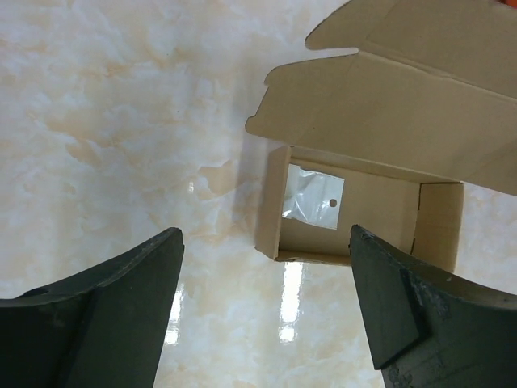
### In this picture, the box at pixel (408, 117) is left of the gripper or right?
right

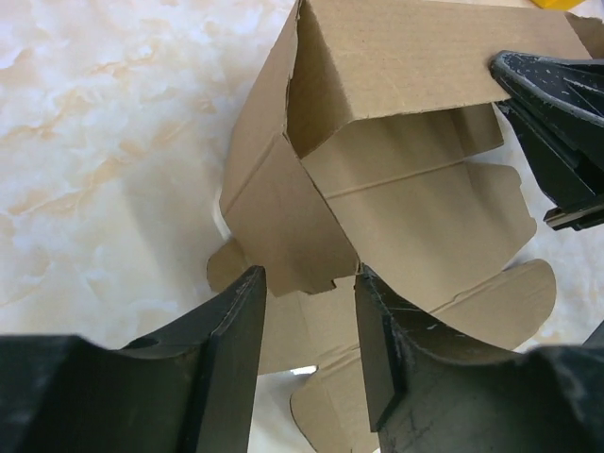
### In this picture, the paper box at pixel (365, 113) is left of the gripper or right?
right

